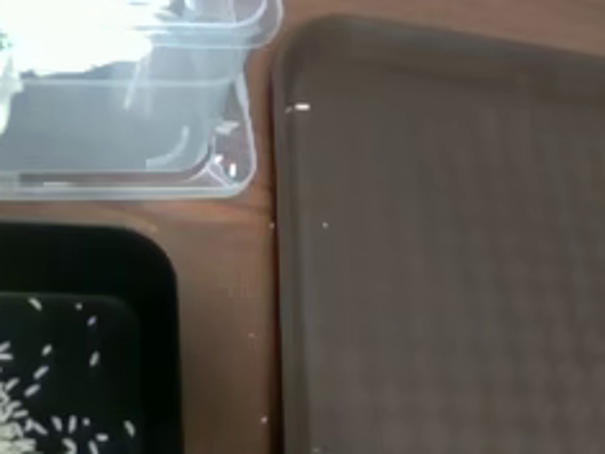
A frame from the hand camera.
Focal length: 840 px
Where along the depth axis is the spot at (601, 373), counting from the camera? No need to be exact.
40 centimetres.
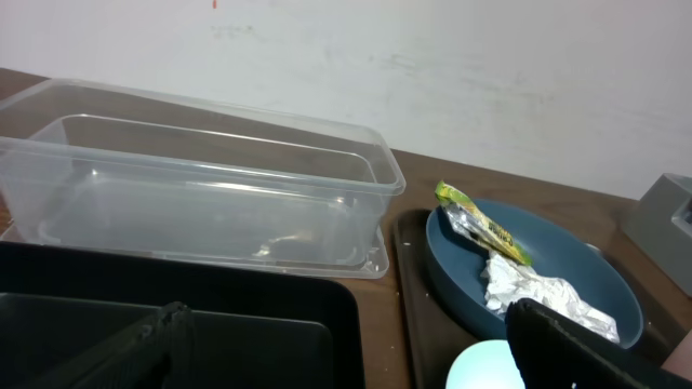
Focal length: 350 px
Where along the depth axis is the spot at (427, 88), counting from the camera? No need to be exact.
56 centimetres.
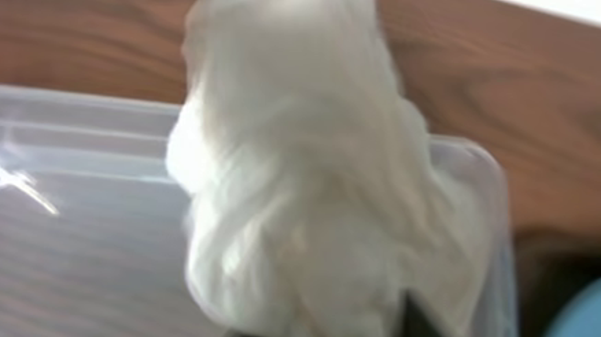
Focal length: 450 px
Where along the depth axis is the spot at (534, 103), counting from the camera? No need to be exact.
34 centimetres.
